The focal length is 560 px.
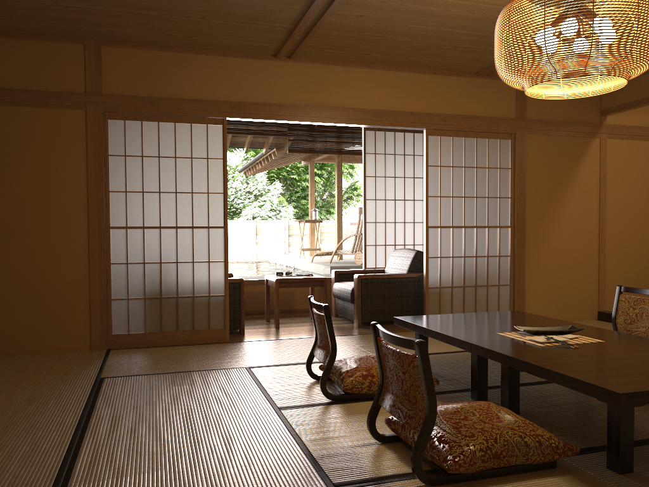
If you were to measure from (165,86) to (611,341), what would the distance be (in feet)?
12.4

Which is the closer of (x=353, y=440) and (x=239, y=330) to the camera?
(x=353, y=440)

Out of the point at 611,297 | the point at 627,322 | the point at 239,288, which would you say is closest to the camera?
the point at 627,322

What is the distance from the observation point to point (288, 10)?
393cm

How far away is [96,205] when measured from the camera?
454 centimetres

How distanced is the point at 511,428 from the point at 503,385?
2.19ft

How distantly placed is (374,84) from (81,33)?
2.50 metres

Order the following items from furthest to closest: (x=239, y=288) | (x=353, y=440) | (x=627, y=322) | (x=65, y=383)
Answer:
(x=239, y=288) → (x=627, y=322) → (x=65, y=383) → (x=353, y=440)

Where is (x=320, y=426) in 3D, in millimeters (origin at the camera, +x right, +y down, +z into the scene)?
(-20, 835, 2734)

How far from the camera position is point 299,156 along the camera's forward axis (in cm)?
1019

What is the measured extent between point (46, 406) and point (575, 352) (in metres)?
2.79

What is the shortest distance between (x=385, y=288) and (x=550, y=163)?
2.15 meters

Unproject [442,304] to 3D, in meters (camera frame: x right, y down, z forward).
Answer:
(1.74, 0.74, 8.28)

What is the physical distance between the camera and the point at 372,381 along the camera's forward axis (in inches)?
124

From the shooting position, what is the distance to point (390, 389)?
2372mm

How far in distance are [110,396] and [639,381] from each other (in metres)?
2.71

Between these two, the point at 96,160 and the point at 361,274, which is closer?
the point at 96,160

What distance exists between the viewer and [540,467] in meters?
2.21

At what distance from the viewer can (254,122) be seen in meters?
6.64

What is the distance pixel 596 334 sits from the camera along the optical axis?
126 inches

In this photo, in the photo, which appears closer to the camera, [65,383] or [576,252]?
[65,383]

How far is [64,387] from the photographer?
3.47 m

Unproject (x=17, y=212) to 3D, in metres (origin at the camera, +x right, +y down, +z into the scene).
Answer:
(-2.39, -0.33, 4.38)
